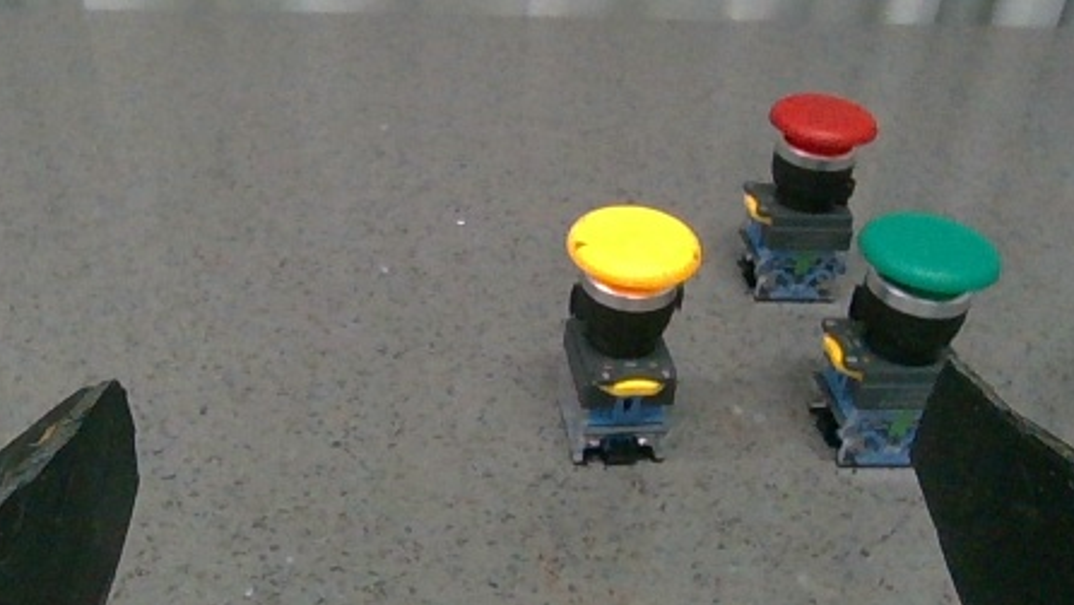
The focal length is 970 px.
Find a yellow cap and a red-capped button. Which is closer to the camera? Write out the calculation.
Yellow cap: at (629, 247), depth ≈ 27.8 cm
Red-capped button: at (822, 126), depth ≈ 35.1 cm
Depths: 27.8 < 35.1
Closer: yellow cap
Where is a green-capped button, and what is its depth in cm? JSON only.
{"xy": [923, 254], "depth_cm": 27.7}
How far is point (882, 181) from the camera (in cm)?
47.6
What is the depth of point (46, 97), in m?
0.56
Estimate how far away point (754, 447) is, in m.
0.31
